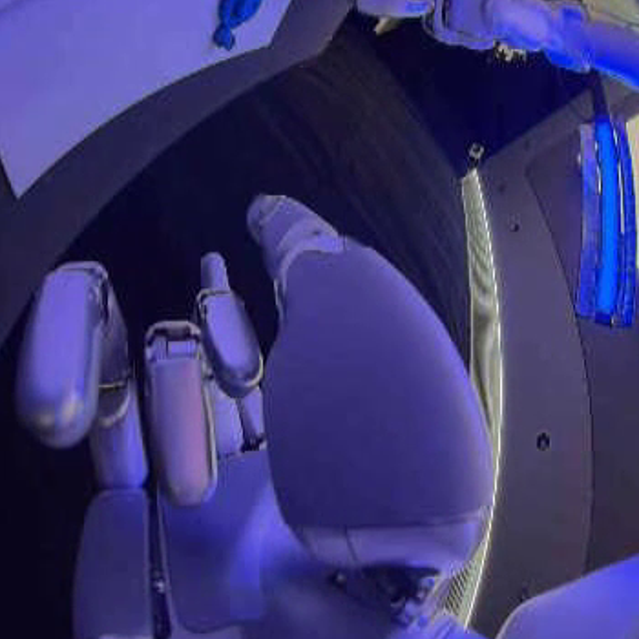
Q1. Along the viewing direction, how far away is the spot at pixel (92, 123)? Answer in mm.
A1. About 110 millimeters from the camera.

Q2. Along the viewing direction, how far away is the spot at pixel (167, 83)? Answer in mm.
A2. About 164 millimeters from the camera.

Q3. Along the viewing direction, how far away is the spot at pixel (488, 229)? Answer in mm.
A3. About 2050 millimeters from the camera.

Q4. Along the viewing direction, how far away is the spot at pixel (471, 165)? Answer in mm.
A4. About 2402 millimeters from the camera.

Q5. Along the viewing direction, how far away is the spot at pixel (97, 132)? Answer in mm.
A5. About 123 millimeters from the camera.

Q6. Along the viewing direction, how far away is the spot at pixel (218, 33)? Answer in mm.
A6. About 167 millimeters from the camera.

